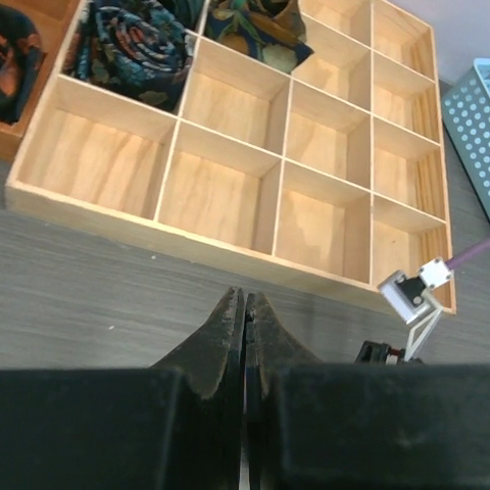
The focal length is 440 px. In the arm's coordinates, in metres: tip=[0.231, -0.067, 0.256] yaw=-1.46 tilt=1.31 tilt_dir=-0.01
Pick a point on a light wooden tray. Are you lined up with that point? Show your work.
Light wooden tray: at (277, 184)
Where the gripper would land if lowered vertically: (120, 382)
Error right in the picture ≈ 0.118 m
Error up in the picture ≈ 0.186 m
Picture right, in the arm's axes = (cos(yaw), sin(yaw)) = (cos(-1.46), sin(-1.46)) = (0.111, -0.994)
Picture up, in the arm's axes = (-sin(yaw), cos(yaw)) = (0.994, 0.111)
Move = error right × picture right + error up × picture up = 0.118 × (0.111, -0.994) + 0.186 × (0.994, 0.111) = (0.198, -0.097) m
New position = tip + move = (0.231, -0.067) + (0.198, -0.097) = (0.429, -0.164) m
Distance to move = √(0.198² + (-0.097)²) = 0.220 m
Lined up (within 0.02 m)? 0.220 ≥ 0.02, so no
